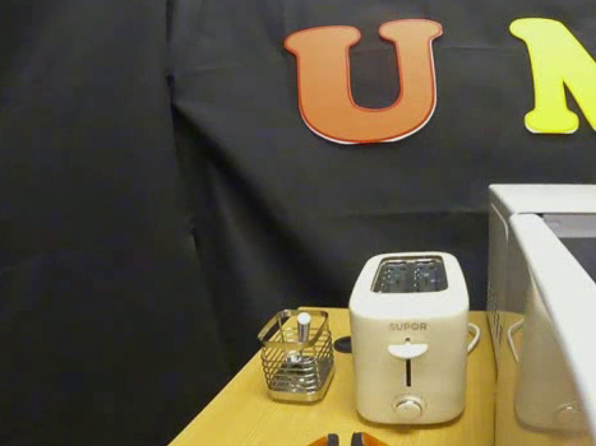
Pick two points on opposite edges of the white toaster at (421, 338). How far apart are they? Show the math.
True span ≈ 10.6 cm
Opposite edges: (353, 342), (468, 336)
Span in the image = sqrt((468 - 353)^2 + (342 - 336)^2) = 115 px
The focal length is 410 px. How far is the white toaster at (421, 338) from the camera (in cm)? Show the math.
Distance = focal length * true span / span in the image = 410 * 10.6 / 115 = 37.8 cm
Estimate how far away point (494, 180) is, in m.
0.718
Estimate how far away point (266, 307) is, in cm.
81.2
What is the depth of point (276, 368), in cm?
45.7
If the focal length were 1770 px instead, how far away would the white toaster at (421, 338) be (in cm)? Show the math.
Distance = focal length * true span / span in the image = 1770 * 10.6 / 115 = 163.1 cm
